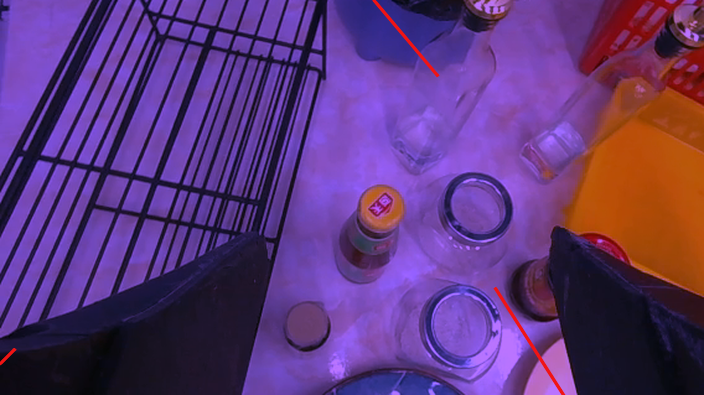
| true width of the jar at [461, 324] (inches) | 3.7 |
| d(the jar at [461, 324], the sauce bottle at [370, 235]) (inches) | 4.7 |
